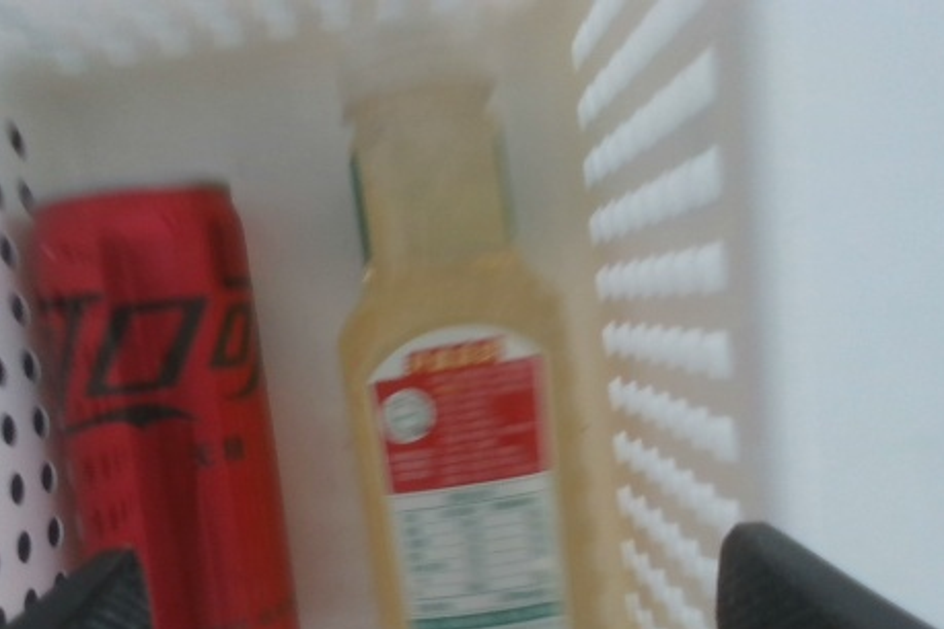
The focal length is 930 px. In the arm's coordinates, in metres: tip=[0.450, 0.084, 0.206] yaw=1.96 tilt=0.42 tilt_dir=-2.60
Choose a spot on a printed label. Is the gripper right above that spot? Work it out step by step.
Printed label: at (474, 453)
Going straight down, the gripper lands at: (466, 510)
Gap right in the picture ≈ 0.003 m
Gap up in the picture ≈ 0.013 m
Picture right, in the arm's axes = (cos(yaw), sin(yaw)) = (cos(1.96), sin(1.96)) = (-0.379, 0.925)
Picture up, in the arm's axes = (-sin(yaw), cos(yaw)) = (-0.925, -0.379)
Move = gap right × picture right + gap up × picture up = 0.003 × (-0.379, 0.925) + 0.013 × (-0.925, -0.379) = (-0.013, -0.002) m
New position = tip + move = (0.450, 0.084) + (-0.013, -0.002) = (0.437, 0.082) m
Distance to move = √((-0.013)² + (-0.002)²) = 0.013 m
Lined up (within 0.02 m)? 0.013 < 0.02, so yes
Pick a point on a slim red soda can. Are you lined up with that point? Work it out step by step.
Slim red soda can: at (175, 440)
Going straight down, the gripper lands at: (466, 510)
Gap right in the picture ≈ -0.068 m
Gap up in the picture ≈ 0.018 m
Picture right, in the arm's axes = (cos(yaw), sin(yaw)) = (cos(1.96), sin(1.96)) = (-0.379, 0.925)
Picture up, in the arm's axes = (-sin(yaw), cos(yaw)) = (-0.925, -0.379)
Move = gap right × picture right + gap up × picture up = -0.068 × (-0.379, 0.925) + 0.018 × (-0.925, -0.379) = (0.009, -0.070) m
New position = tip + move = (0.450, 0.084) + (0.009, -0.070) = (0.459, 0.014) m
Distance to move = √(0.009² + (-0.070)²) = 0.071 m
Lined up (within 0.02 m)? 0.071 ≥ 0.02, so no
